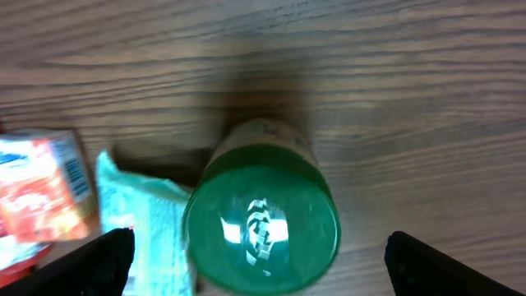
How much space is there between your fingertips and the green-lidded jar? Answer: 0.5 inches
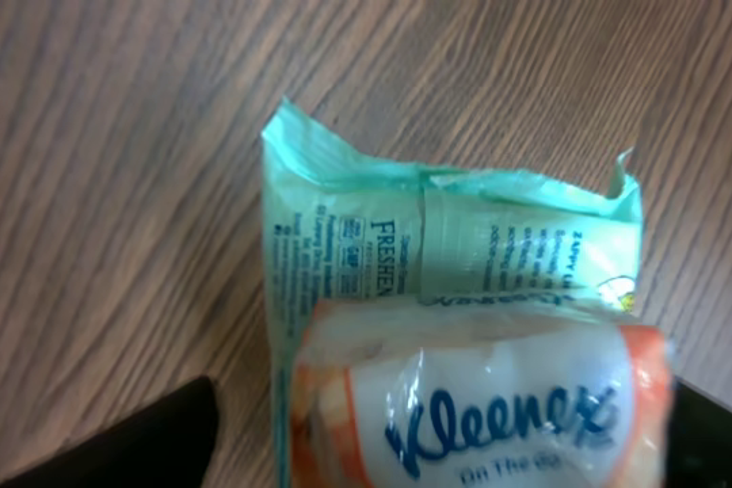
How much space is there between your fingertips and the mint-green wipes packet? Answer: 1.5 inches
